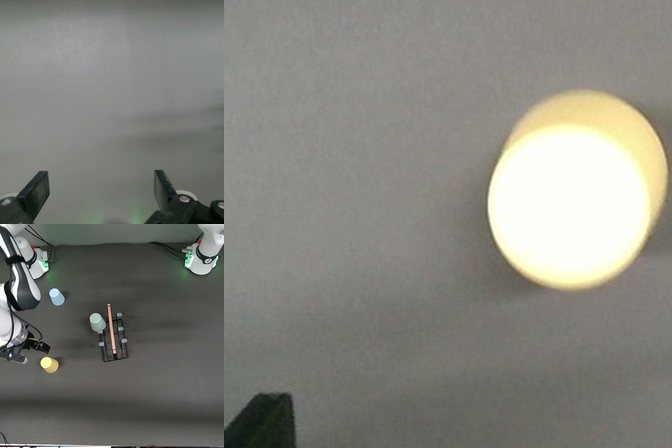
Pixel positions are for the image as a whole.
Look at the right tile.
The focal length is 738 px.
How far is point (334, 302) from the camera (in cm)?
35.4
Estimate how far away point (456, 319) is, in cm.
34.9
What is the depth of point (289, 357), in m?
0.359
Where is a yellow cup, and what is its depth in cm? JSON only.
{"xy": [570, 194], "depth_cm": 25.4}
